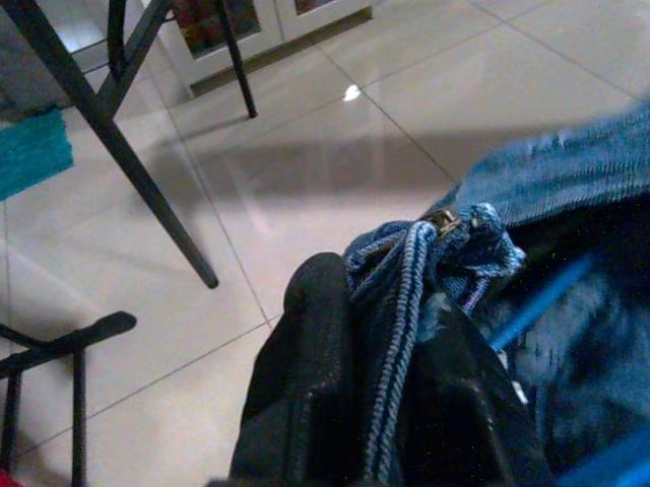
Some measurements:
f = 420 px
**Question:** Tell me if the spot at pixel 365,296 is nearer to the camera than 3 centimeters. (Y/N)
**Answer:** N

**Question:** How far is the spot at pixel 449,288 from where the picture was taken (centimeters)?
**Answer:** Estimated at 8.9 centimeters.

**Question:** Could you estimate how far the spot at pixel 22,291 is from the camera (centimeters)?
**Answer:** 98.0 centimeters from the camera.

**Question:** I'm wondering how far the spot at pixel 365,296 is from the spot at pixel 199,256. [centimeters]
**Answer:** Approximately 81.7 centimeters.

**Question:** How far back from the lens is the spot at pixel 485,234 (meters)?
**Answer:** Close to 0.083 meters.

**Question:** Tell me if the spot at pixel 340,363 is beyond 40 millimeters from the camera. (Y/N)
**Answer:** Y

